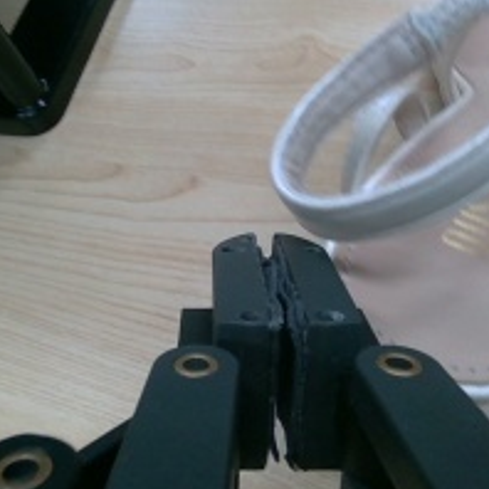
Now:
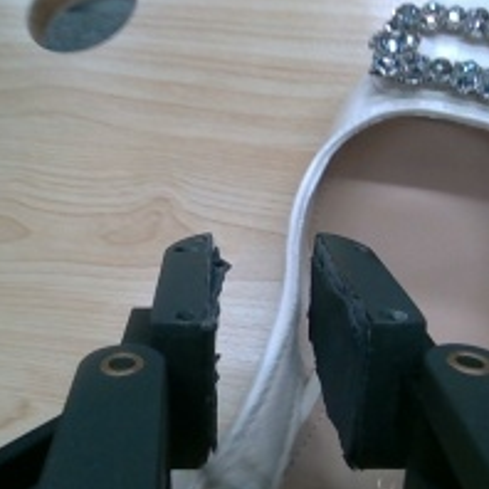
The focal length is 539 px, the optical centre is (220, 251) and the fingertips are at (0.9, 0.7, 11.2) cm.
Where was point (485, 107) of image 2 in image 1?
out of view
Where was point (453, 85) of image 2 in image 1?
out of view
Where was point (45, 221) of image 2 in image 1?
[207, 56]
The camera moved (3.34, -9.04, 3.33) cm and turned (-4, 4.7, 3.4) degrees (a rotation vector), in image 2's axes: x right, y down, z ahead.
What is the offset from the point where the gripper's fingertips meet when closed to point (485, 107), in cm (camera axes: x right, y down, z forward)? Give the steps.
Match in image 1: out of view, so can't triangulate
Depth ≈ 12.9 cm
Right of the camera = (x − centre x) × depth / focal length = (485 − 220) × 12.9 / 539 = 6.3 cm
Down from the camera = (y − centre y) × depth / focal length = (107 − 251) × 12.9 / 539 = -3.4 cm
From the fingertips = (right, down, depth) − fingertips = (6.3, -3.4, 12.9) − (0.9, 0.7, 11.2) = (5.4, -4.1, 1.7) cm
Between the fingers? no
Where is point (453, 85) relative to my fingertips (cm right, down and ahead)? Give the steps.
Match in image 1: out of view, so can't triangulate
Depth ≈ 13.0 cm
Right of the camera = (x − centre x) × depth / focal length = (453 − 220) × 13.0 / 539 = 5.6 cm
Down from the camera = (y − centre y) × depth / focal length = (85 − 251) × 13.0 / 539 = -4.0 cm
From the fingertips = (right, down, depth) − fingertips = (5.6, -4.0, 13.0) − (0.9, 0.7, 11.2) = (4.7, -4.7, 1.8) cm
Between the fingers? no
